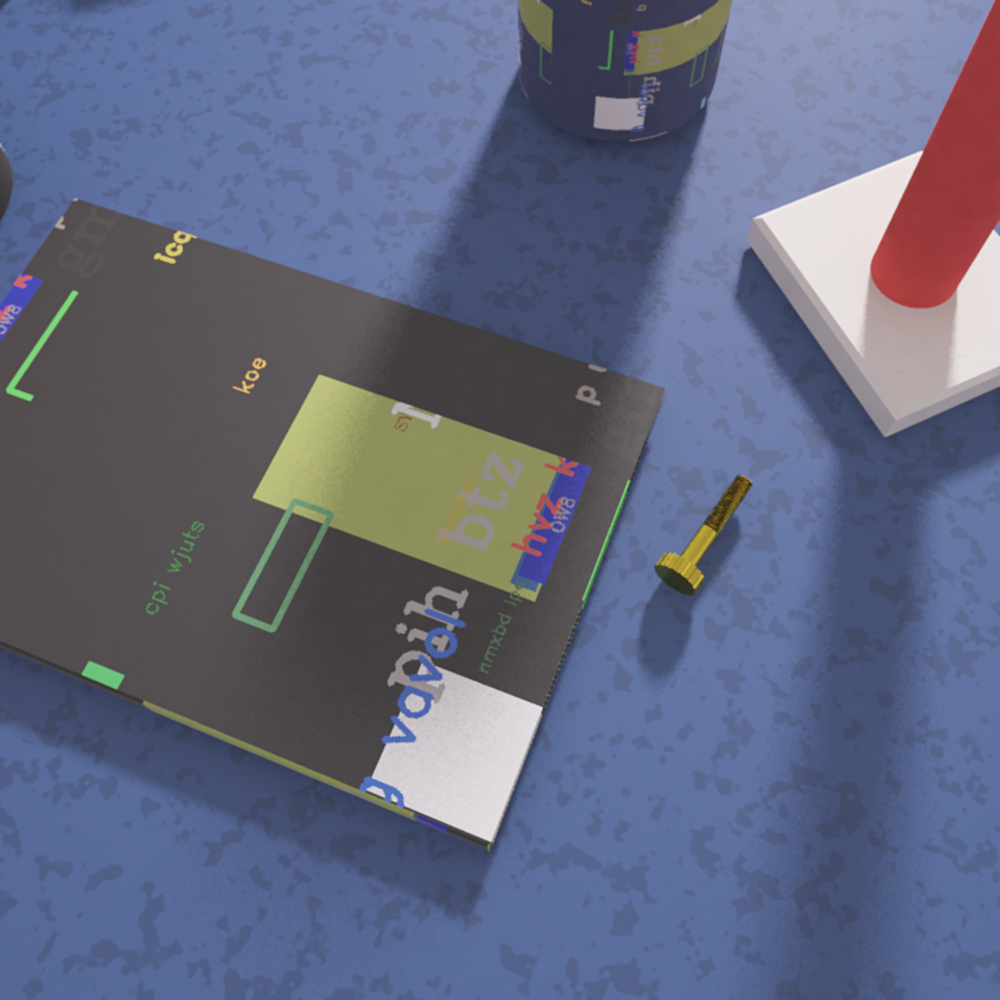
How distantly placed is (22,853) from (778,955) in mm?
205

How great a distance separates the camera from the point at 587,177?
38.0 cm

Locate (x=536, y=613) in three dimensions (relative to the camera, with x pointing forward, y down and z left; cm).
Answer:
(30.2, 3.3, -1.1)

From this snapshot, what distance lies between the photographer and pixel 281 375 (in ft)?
1.107

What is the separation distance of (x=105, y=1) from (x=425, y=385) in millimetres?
233

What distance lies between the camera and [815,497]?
32.5 cm

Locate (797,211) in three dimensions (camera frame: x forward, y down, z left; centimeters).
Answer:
(35.2, -9.7, -10.0)

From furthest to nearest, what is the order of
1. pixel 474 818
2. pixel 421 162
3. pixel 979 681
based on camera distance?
pixel 421 162
pixel 979 681
pixel 474 818

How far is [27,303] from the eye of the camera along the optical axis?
352mm

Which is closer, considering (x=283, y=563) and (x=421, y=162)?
(x=283, y=563)

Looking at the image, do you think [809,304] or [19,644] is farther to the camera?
[809,304]

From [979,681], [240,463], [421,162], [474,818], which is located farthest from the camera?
[421,162]

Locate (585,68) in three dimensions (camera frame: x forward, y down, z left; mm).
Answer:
(352, -146, -29)

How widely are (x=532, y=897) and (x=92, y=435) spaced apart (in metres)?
0.194

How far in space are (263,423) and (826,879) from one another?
211mm

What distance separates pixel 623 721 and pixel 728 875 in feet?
0.161

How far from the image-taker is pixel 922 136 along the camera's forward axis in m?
0.384

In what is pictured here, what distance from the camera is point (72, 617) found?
12.01 inches

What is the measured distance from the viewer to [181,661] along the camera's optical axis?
29.9 cm

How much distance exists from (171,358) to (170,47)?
15.2 centimetres

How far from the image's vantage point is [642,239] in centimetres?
36.7

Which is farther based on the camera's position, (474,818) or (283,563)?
(283,563)

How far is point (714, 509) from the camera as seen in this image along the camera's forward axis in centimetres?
31.5
